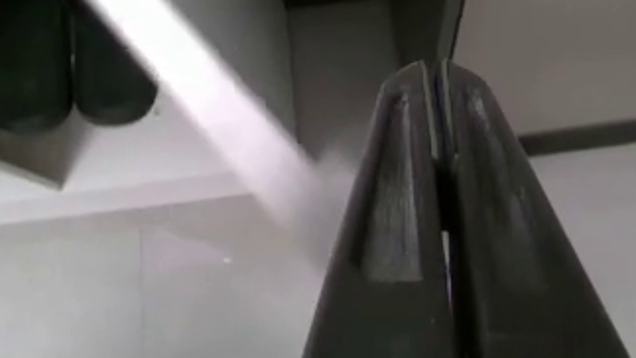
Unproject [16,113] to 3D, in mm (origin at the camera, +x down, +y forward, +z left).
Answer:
(-61, 604, 268)

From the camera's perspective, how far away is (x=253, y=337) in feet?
2.974

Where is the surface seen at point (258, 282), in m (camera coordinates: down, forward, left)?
(0.140, 0.921, 0.079)

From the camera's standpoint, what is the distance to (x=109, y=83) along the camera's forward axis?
61.4cm

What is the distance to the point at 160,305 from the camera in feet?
3.052

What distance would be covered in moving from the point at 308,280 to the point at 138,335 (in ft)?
0.786

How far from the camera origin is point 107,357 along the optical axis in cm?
92.3

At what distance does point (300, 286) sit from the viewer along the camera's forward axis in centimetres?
91.3

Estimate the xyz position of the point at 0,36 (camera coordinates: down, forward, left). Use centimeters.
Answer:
(-13.4, 61.8, 29.1)

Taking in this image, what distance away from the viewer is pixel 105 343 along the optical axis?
928mm

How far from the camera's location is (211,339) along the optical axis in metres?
0.912

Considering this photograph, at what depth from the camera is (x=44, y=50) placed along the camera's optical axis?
604 mm

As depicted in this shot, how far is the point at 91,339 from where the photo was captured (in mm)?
931
